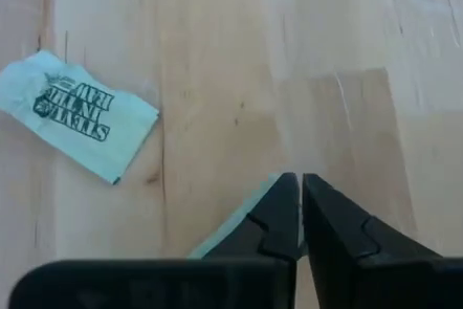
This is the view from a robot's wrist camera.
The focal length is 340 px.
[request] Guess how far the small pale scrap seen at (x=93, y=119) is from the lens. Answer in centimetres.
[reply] It's roughly 13.0 cm from the lens.
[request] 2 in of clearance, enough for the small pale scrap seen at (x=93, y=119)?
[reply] yes
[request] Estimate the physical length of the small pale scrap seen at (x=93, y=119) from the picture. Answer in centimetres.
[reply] It measures roughly 5.7 cm.
